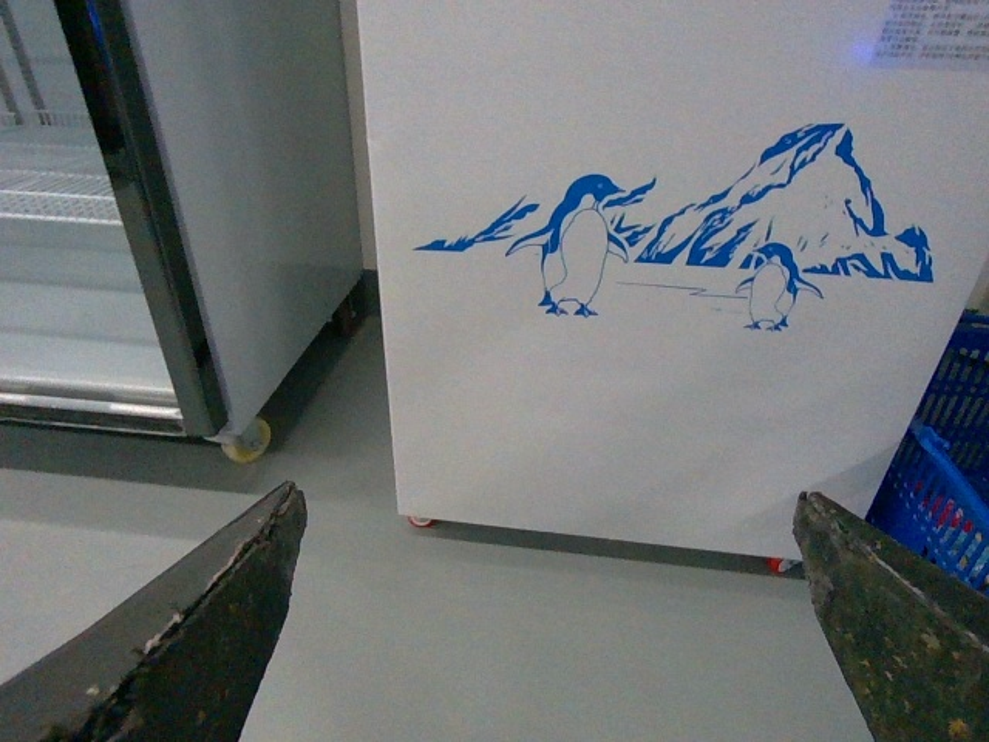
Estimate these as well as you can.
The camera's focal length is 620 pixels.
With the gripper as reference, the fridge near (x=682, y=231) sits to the right.
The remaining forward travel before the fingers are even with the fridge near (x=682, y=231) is 16 in.
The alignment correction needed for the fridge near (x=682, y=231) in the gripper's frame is 6 in to the right and 3 in down.
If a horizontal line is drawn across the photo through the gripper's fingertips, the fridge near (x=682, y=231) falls above it.
